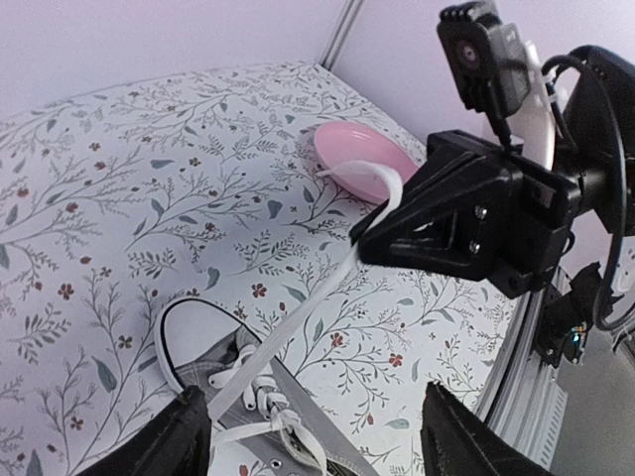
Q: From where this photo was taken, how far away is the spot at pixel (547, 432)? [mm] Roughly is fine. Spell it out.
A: Three hundred forty-six millimetres.
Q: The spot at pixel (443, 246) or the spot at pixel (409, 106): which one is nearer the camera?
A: The spot at pixel (443, 246).
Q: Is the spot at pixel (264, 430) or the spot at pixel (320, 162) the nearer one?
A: The spot at pixel (264, 430).
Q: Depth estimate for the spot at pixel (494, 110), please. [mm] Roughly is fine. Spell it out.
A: One hundred thirty-five millimetres.
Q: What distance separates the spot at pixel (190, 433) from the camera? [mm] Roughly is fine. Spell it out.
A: Seventy-six millimetres.
